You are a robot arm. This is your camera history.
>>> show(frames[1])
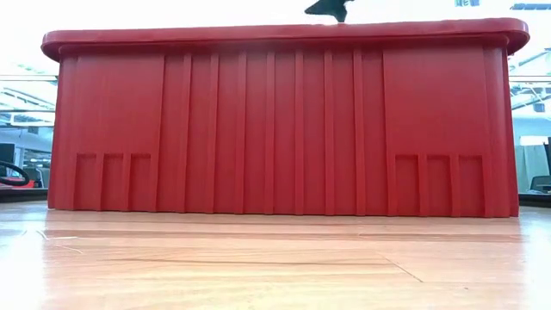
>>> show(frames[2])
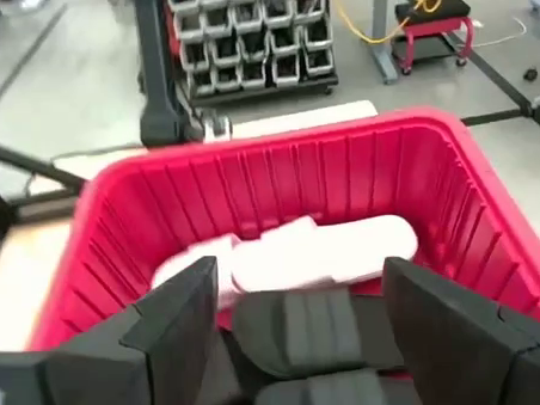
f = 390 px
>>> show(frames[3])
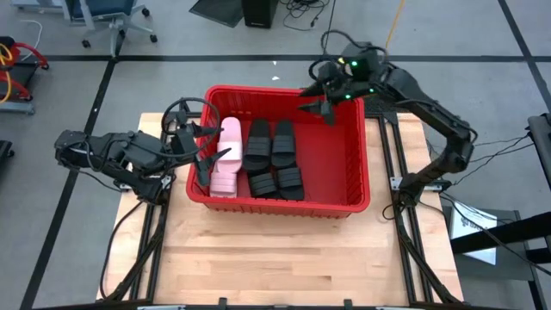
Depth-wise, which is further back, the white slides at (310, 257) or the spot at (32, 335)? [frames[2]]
The white slides at (310, 257).

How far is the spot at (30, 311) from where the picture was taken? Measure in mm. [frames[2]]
583 mm.

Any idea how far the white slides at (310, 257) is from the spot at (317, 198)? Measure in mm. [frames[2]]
83 mm.

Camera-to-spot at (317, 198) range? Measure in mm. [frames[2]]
523 mm.

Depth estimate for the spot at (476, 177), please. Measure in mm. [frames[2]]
386 mm.

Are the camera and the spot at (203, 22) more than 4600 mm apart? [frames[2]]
Nope.

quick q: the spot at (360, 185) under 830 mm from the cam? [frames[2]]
Yep.

